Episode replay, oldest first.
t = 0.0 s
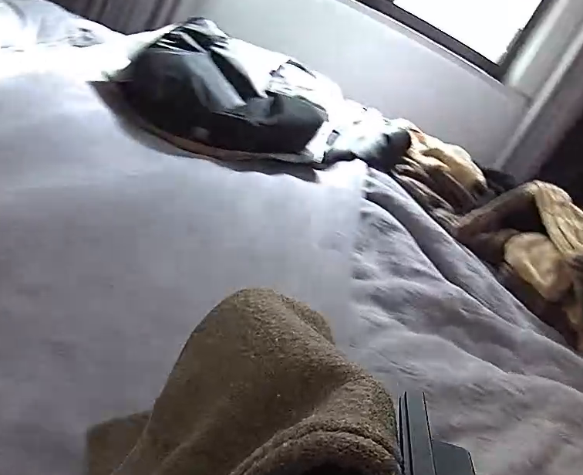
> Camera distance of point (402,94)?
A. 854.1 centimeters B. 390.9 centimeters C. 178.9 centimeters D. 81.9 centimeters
C
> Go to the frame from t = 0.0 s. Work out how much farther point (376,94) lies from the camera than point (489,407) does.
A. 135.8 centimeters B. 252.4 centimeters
A
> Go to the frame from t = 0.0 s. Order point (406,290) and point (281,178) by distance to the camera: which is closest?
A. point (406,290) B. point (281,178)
A
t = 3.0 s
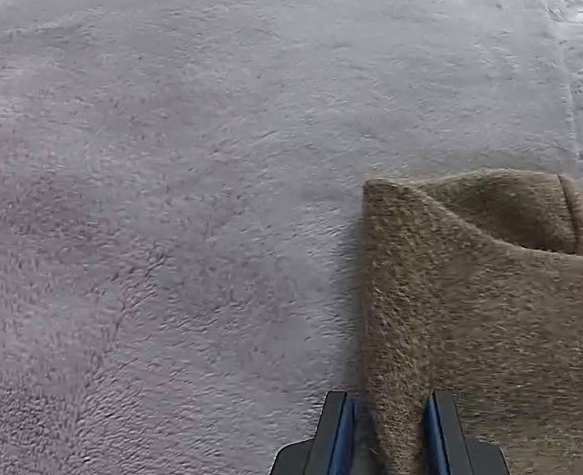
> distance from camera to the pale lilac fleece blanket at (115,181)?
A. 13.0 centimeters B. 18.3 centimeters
A
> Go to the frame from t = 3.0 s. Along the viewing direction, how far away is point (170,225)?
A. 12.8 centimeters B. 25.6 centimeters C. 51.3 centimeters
A
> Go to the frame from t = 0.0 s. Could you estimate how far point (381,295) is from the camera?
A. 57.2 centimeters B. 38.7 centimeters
A
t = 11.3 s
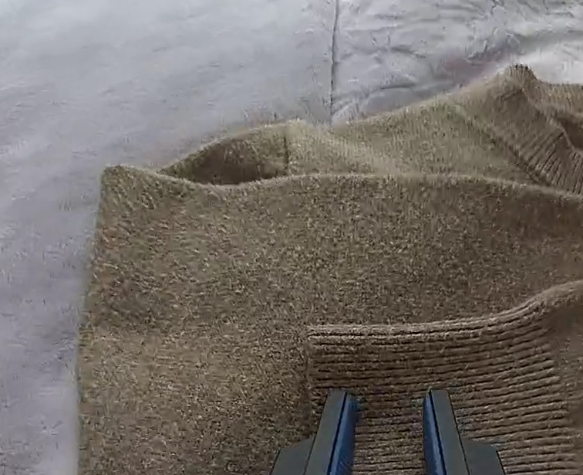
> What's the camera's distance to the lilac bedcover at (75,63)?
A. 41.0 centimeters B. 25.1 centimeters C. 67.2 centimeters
B
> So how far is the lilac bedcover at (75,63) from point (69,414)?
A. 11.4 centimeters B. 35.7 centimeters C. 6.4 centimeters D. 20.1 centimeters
D
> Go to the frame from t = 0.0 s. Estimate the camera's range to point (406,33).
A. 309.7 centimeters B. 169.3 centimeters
B
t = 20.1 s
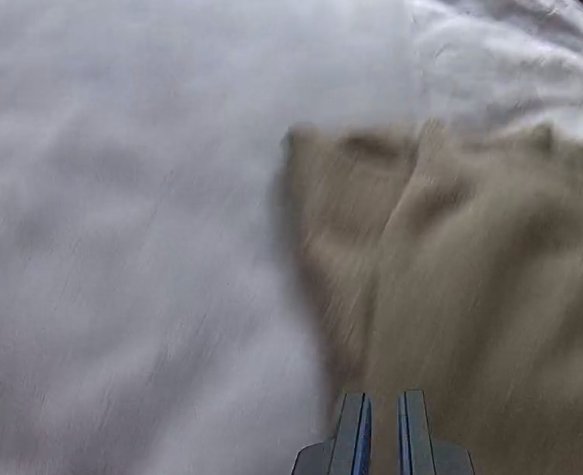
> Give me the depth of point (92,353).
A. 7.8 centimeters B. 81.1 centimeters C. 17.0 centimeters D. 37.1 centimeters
C
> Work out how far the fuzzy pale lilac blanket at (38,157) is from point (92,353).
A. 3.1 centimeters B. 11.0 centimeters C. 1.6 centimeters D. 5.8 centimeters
B
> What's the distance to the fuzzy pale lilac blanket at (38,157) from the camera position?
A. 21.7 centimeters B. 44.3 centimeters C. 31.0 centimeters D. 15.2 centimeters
A
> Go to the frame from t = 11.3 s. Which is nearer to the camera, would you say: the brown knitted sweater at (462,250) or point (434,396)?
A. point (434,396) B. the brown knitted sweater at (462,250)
A
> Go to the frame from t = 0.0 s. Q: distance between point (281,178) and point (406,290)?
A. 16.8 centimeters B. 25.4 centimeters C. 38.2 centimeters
B
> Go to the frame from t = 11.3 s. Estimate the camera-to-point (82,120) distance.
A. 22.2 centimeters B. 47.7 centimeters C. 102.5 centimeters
A
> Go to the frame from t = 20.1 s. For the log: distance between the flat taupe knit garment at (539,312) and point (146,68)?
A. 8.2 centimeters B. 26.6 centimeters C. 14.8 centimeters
B
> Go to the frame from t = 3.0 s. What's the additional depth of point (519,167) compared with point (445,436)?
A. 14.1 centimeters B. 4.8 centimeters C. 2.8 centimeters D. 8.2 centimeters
D
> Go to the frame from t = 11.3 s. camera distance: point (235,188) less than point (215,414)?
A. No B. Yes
A
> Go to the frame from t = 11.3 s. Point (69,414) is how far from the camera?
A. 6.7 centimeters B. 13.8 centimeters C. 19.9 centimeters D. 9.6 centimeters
B
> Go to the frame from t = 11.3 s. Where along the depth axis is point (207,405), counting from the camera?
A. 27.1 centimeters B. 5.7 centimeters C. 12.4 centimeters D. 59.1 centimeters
C
